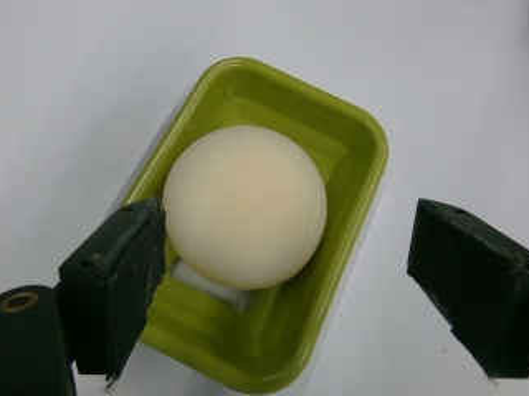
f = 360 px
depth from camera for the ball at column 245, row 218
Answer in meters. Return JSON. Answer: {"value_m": 0.138}
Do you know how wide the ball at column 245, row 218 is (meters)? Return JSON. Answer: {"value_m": 0.065}
